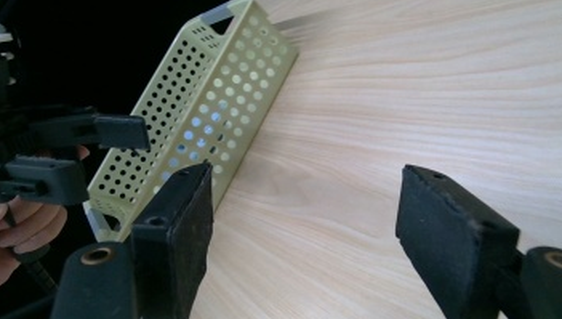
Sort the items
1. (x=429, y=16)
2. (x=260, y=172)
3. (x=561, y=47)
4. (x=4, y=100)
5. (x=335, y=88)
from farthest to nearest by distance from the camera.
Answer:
1. (x=260, y=172)
2. (x=335, y=88)
3. (x=429, y=16)
4. (x=4, y=100)
5. (x=561, y=47)

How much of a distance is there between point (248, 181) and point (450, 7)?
23.1 centimetres

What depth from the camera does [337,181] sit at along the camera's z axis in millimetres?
271

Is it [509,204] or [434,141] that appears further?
[434,141]

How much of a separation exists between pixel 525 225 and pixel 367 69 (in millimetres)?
179

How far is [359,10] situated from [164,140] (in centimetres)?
32.5

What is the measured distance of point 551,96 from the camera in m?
0.189

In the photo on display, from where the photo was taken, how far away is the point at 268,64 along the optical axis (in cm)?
37.8

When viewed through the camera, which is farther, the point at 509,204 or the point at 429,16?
the point at 429,16

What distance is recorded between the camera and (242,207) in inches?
13.49

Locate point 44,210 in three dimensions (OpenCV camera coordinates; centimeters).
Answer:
(-17.1, 3.7, 24.5)

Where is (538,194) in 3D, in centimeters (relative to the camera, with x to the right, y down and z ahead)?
(12.6, 1.7, 17.3)

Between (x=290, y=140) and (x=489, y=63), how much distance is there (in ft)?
0.567

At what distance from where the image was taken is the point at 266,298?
0.267 m

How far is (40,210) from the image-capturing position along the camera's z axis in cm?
24.4

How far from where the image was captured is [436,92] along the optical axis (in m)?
0.243

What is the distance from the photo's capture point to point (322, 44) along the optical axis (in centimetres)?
37.6

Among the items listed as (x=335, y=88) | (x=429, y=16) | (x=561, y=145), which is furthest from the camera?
(x=335, y=88)

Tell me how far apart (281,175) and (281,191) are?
17 mm

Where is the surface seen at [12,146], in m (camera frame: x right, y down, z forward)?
(-0.181, -0.009, 0.227)

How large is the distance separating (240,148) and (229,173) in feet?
0.099

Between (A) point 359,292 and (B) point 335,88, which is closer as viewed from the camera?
(A) point 359,292

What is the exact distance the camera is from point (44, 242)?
0.843ft
